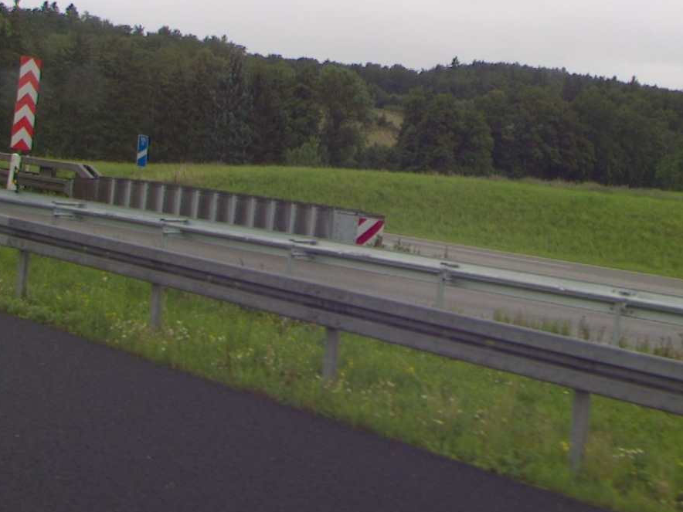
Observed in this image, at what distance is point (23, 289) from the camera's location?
26.8 ft

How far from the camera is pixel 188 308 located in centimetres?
906

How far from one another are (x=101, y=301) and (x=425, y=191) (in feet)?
94.1

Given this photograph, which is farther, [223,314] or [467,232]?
[467,232]

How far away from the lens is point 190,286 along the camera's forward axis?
6728mm

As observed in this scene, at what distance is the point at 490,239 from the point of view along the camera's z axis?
3037 cm

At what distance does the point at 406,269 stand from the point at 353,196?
87.4 feet

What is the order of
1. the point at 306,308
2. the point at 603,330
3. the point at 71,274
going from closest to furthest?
1. the point at 306,308
2. the point at 71,274
3. the point at 603,330

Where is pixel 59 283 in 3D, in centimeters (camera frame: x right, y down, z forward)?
(-318, 29, 892)

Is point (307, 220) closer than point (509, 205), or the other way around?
point (307, 220)

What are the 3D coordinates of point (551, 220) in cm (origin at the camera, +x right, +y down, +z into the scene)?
(883, -144, 3143)

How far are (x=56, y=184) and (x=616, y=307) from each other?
51.3 ft

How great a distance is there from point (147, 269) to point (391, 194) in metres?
28.9

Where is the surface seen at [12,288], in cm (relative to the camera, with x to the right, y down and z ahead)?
(-354, 32, 858)

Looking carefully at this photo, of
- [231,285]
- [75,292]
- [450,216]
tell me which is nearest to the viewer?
[231,285]

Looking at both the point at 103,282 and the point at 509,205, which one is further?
the point at 509,205

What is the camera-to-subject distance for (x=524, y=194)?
34.4 meters

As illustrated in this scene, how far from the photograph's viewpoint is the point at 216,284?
260 inches

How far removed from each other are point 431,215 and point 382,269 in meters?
23.9

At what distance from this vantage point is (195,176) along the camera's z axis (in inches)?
1594

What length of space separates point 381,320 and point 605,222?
27.3 metres

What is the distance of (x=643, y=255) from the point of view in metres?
27.8

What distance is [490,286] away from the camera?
890 cm
